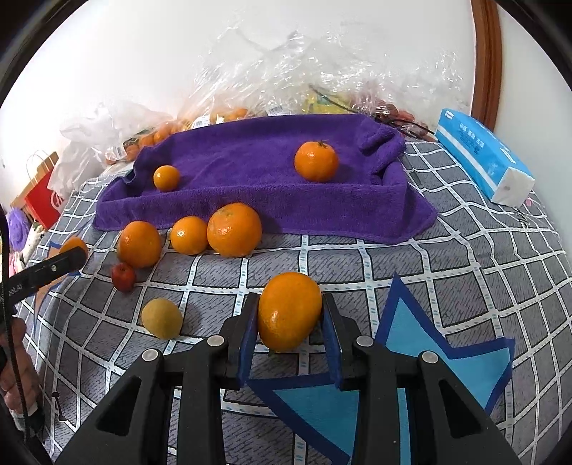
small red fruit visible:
True
